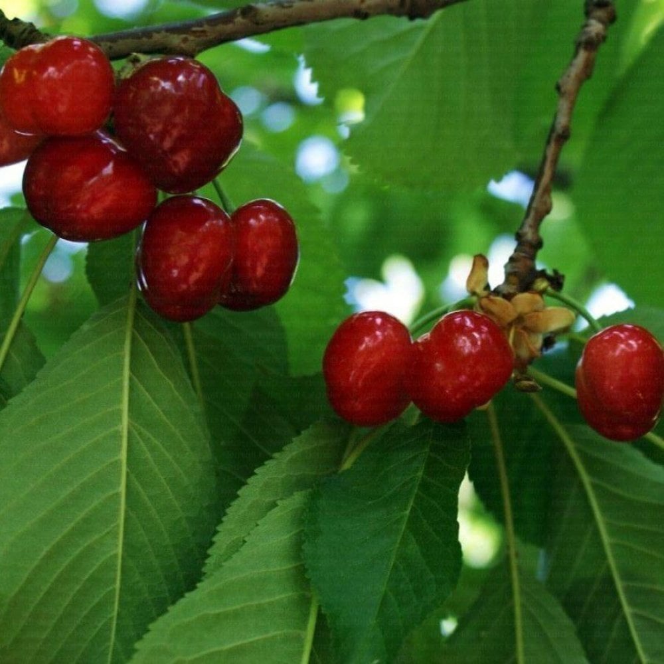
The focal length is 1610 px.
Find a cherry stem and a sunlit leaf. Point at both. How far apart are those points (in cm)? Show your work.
Cherry stem: pixel (439, 313), depth ≈ 29.2 cm
Sunlit leaf: pixel (278, 485), depth ≈ 26.7 cm
Offset across the image ≈ 4.1 cm
Depth offset = 29.2 - 26.7 = 2.5 cm
Straight-line distance = √(offset across the image² + depth offset²) = √(4.1² + 2.5²) = 4.8 cm
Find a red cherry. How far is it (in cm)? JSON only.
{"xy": [177, 122], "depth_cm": 25.2}
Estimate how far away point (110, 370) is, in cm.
27.4
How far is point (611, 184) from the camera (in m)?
0.38
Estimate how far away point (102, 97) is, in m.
0.25
